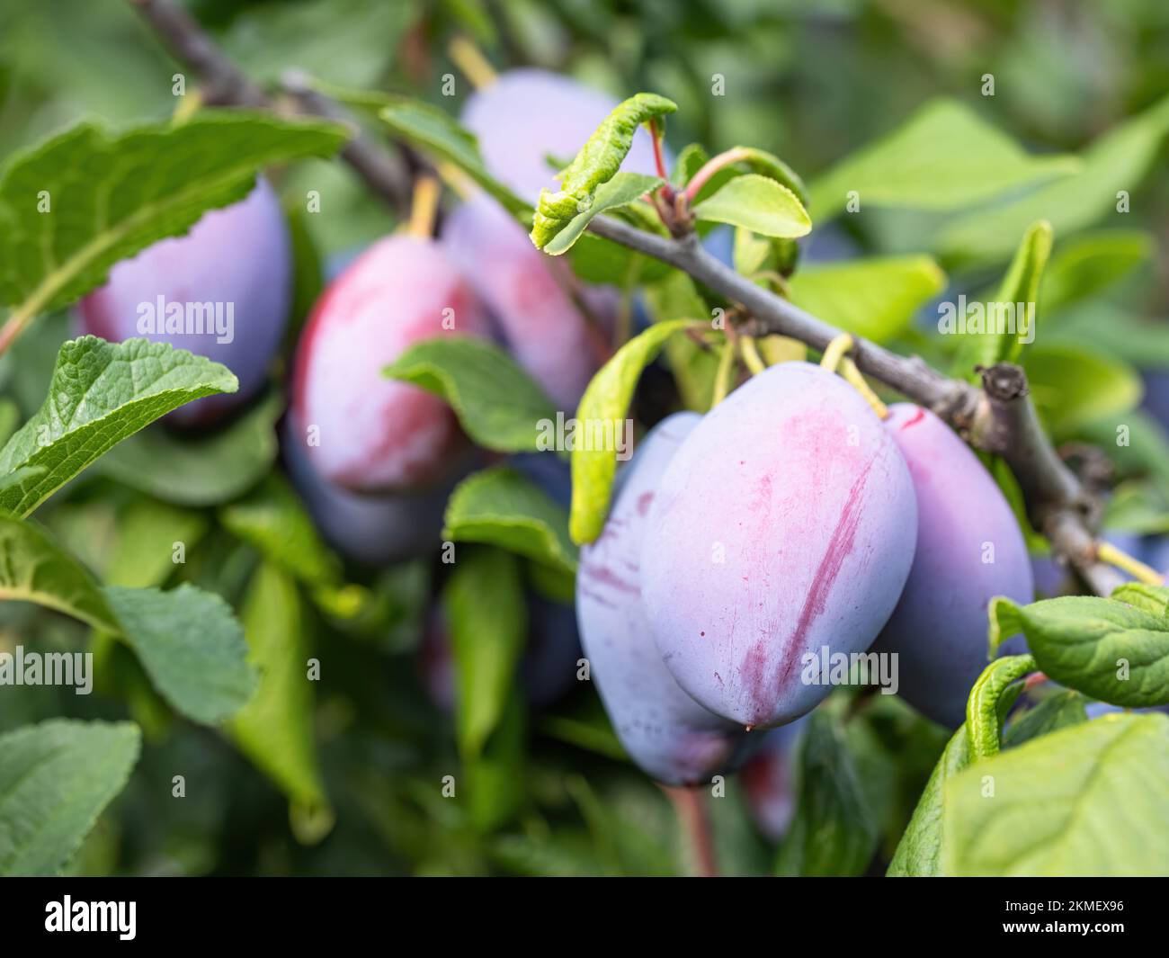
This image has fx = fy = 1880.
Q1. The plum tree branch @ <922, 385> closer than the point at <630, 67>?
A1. Yes

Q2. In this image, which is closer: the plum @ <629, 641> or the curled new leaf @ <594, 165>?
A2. curled new leaf

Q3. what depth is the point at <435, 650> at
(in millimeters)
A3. 392

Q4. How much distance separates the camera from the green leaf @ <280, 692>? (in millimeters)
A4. 355

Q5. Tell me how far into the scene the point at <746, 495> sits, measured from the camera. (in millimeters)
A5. 252

